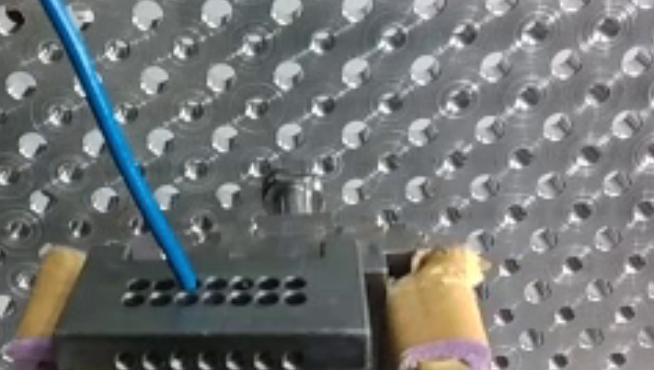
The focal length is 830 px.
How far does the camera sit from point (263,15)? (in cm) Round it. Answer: 22
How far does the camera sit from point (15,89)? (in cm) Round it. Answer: 23
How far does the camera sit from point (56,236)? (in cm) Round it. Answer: 25
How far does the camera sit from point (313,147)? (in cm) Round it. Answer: 24
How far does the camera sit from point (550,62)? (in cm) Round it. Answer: 24
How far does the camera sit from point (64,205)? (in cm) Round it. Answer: 25
